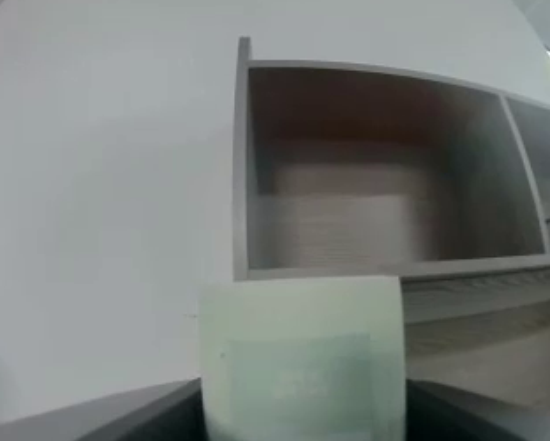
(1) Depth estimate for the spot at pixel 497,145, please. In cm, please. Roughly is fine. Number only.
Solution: 26
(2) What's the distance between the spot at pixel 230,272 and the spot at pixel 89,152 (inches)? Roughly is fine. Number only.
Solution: 12
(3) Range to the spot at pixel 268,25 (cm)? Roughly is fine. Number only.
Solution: 47
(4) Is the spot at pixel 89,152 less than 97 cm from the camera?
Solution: Yes
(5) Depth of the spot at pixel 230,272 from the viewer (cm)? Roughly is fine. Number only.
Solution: 33
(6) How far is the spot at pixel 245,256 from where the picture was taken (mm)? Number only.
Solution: 195
